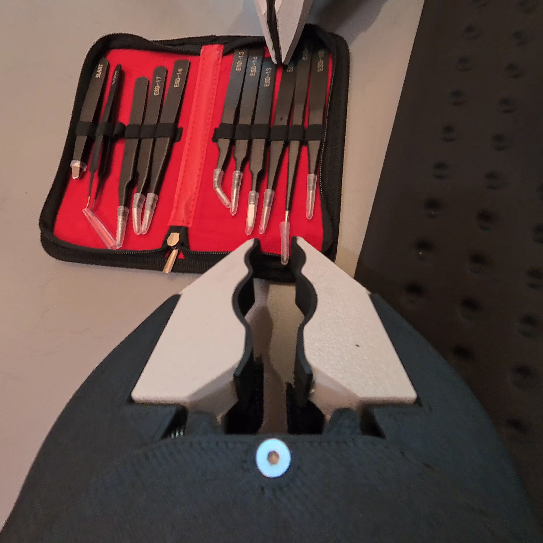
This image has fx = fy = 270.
- What's the range from the camera to the spot at <63, 294> (cm)? Round it. Write numbers in words.
- seventeen centimetres
- Which has the larger distance to the camera, the spot at <209, 101> or the spot at <390, 143>?
- the spot at <209, 101>
- I need the actual distance from the spot at <288, 188> to the spot at <390, 143>, not the on-screen one. I need it in cm. Round it. Write numbers in words.
- six centimetres
- What distance separates the spot at <154, 302> from the camera (cm)? Round it. Write numbers in words.
- sixteen centimetres
